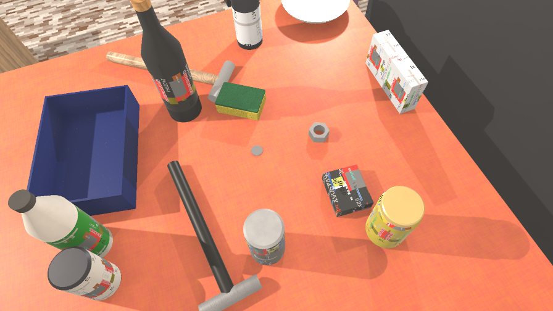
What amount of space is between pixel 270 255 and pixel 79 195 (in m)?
0.42

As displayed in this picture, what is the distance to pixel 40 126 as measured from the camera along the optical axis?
2.434 feet

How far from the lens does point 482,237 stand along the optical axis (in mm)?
677

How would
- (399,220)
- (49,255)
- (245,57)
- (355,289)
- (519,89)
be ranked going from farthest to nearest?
1. (245,57)
2. (519,89)
3. (49,255)
4. (355,289)
5. (399,220)

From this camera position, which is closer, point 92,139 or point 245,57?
point 92,139

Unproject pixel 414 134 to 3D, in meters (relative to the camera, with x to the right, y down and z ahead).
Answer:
(0.302, -0.045, 0.790)

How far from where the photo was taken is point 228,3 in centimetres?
229.5

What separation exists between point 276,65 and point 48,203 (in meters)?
0.58

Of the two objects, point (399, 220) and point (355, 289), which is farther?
point (355, 289)

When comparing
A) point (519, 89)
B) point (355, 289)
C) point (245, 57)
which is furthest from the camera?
point (245, 57)

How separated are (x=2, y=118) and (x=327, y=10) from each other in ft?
2.79

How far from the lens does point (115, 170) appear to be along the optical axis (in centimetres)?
76.5

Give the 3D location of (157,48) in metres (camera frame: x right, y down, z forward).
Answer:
(-0.213, -0.191, 0.643)

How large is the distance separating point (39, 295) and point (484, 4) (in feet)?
3.43

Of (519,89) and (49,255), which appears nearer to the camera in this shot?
(49,255)

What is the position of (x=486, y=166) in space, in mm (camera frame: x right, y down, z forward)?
(538, 28, 925)

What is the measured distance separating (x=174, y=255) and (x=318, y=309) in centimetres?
28.0

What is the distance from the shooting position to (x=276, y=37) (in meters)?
0.95

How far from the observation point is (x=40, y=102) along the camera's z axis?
865 millimetres

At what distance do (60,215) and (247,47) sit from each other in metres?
0.58

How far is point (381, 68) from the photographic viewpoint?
0.83 meters

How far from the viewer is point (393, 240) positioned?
0.62 meters

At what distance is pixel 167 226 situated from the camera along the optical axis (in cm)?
70.4
